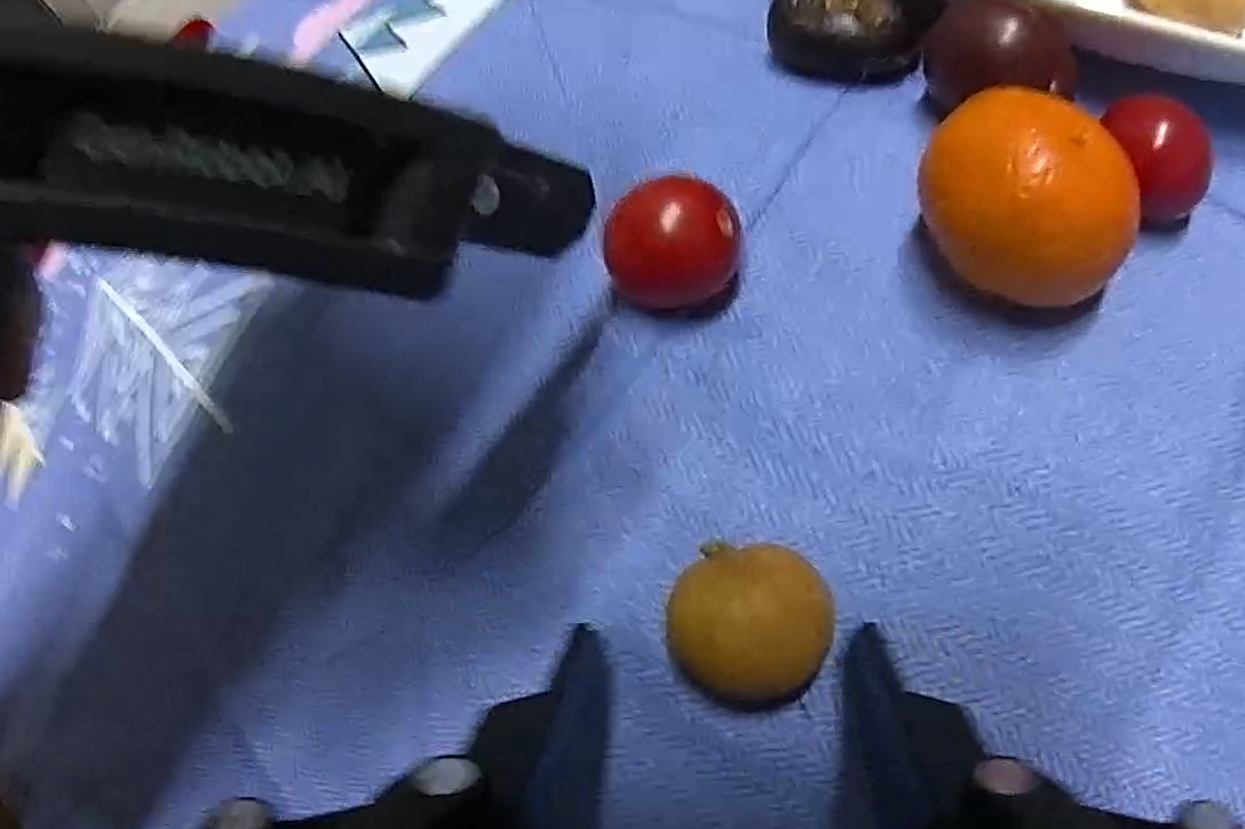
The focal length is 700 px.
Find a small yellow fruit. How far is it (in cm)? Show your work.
Position in the image: (751, 622)
Opposite edges: (665, 626), (834, 626)
Span in pixels = 834 − 665 = 169 px
Real span ≈ 2.9 cm
Depth = focal length × real span / span in pixels = 700 × 2.9 / 169 = 12.0 cm
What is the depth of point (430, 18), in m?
0.242
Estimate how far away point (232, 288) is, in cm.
20.7
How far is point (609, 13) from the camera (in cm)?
21.1
